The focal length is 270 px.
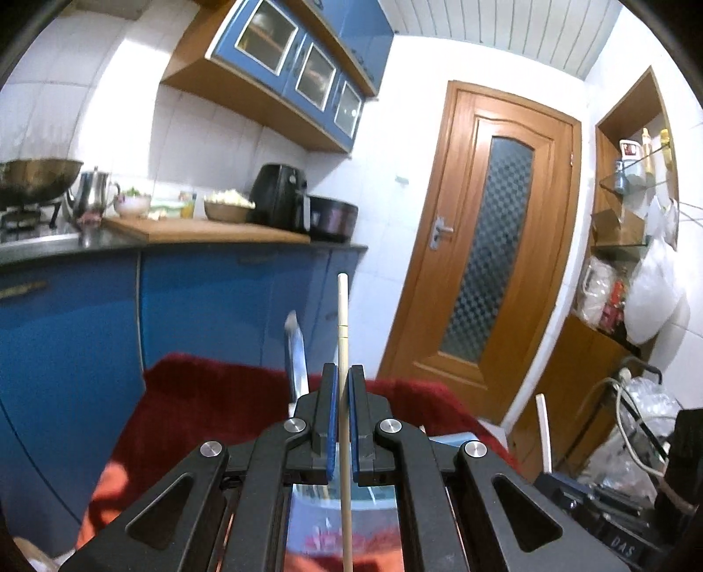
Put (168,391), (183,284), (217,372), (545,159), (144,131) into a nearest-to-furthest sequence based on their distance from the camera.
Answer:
(168,391), (217,372), (183,284), (144,131), (545,159)

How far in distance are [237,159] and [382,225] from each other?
0.847 metres

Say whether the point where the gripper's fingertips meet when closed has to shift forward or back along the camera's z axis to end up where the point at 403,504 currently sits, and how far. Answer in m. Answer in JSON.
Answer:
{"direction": "back", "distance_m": 0.077}

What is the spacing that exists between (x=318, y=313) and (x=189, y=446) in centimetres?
102.4

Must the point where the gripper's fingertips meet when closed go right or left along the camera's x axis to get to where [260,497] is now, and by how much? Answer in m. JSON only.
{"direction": "left", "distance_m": 0.020}

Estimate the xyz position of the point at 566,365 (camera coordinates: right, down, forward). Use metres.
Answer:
(1.007, 0.291, 0.910)

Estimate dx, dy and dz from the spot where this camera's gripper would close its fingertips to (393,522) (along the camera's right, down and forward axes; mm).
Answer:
(40, 145, 34)

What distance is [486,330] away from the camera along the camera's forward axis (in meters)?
1.350

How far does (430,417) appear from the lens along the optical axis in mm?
431

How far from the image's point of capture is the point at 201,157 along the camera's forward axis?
2.936 ft

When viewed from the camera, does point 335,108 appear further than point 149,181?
Yes

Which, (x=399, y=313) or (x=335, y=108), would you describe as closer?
(x=335, y=108)

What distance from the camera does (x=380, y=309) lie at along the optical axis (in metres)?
1.550

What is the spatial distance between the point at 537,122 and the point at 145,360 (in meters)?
1.984

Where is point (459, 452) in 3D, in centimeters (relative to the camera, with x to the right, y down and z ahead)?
(3.3, 4.4, 6.5)

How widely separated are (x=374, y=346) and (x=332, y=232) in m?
0.708

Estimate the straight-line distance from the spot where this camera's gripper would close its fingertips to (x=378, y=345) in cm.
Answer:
149.0

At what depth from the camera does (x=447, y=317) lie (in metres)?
1.416

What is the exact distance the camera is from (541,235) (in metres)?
1.136

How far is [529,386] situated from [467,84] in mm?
1795

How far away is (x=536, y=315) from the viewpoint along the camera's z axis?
47.59 inches

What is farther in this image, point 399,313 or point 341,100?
point 399,313

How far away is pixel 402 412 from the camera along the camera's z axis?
43.7 centimetres

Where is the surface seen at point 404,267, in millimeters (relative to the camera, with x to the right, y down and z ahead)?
(325, -185, 1460)

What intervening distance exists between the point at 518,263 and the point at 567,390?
2.299ft

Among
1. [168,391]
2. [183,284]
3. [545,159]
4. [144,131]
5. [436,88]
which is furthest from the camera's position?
[436,88]

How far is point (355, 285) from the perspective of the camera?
1.581 m
